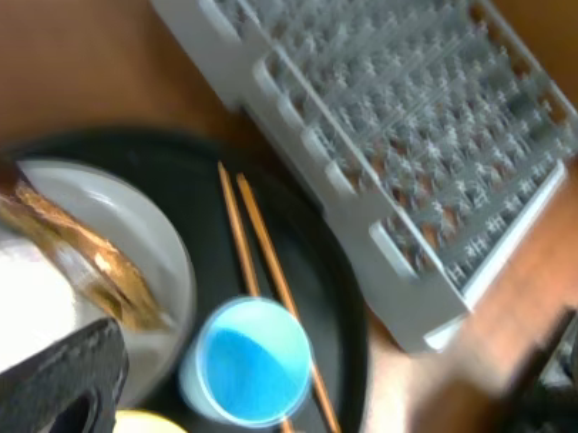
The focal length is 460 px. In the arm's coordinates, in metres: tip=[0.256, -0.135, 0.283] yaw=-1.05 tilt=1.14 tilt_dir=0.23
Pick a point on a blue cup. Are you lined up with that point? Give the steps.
Blue cup: at (248, 359)
Spot straight below the gripper: below the picture
Offset right in the picture ≈ 0.068 m
Offset up in the picture ≈ 0.053 m
Picture right, in the arm's axes = (cos(yaw), sin(yaw)) = (cos(-1.05), sin(-1.05)) = (0.498, -0.867)
Picture up, in the arm's axes = (-sin(yaw), cos(yaw)) = (0.867, 0.498)
Move = offset right × picture right + offset up × picture up = 0.068 × (0.498, -0.867) + 0.053 × (0.867, 0.498) = (0.080, -0.033) m
Target = tip + move = (0.256, -0.135) + (0.080, -0.033) = (0.336, -0.168) m
Length of the move = √(0.080² + (-0.033)²) = 0.087 m
Lined up (within 0.02 m)? 0.087 ≥ 0.02, so no
